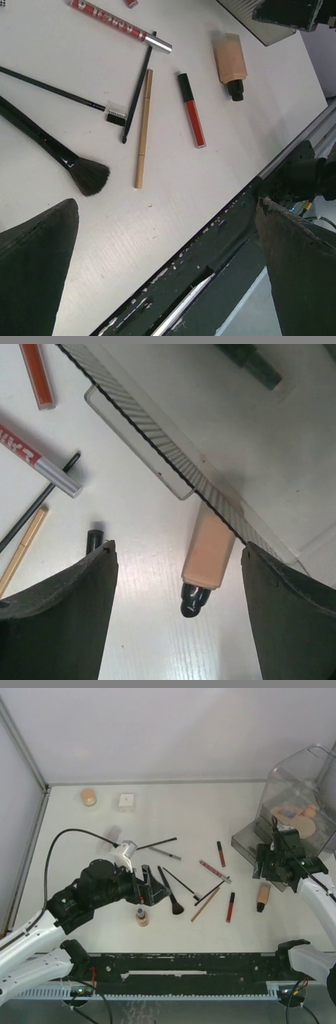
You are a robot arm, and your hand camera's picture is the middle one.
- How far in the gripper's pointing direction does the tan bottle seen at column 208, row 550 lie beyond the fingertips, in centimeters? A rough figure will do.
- Around 4 cm
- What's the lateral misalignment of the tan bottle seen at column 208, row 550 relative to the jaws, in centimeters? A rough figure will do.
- 2 cm right
